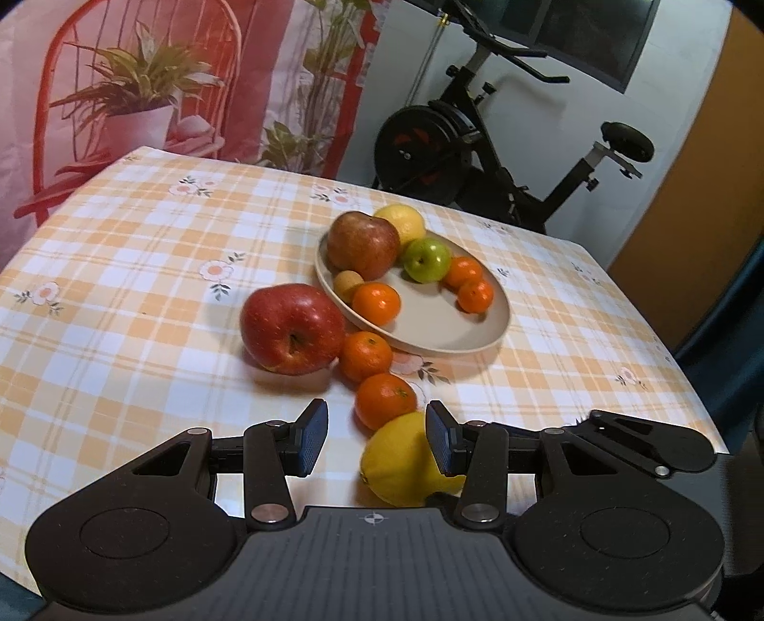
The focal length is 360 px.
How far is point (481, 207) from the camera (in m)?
1.308
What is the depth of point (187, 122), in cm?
53.3
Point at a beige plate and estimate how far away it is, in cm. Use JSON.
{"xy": [430, 324], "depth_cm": 31.9}
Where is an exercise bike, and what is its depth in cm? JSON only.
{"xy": [425, 147], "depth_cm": 132.3}
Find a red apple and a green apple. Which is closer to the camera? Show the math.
Red apple: pixel (292, 328), depth ≈ 21.1 cm
Green apple: pixel (425, 257), depth ≈ 33.3 cm
Comparison: 21.1 < 33.3
Closer to the camera: red apple
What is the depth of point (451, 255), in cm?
35.4
